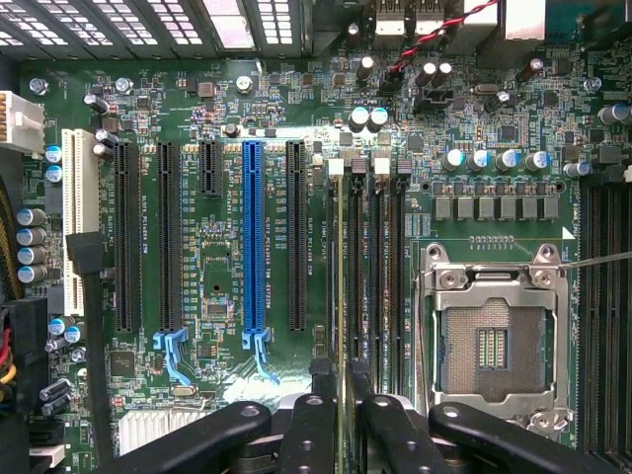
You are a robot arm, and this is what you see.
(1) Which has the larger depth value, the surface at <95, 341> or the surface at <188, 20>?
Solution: the surface at <95, 341>
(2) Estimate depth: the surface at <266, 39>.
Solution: 0.17 meters
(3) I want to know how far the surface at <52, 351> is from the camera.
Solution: 0.18 meters
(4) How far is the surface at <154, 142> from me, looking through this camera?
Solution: 0.19 meters
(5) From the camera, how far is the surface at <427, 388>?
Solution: 0.19 meters
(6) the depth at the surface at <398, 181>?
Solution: 0.18 meters
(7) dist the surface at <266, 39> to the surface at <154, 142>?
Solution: 0.07 meters
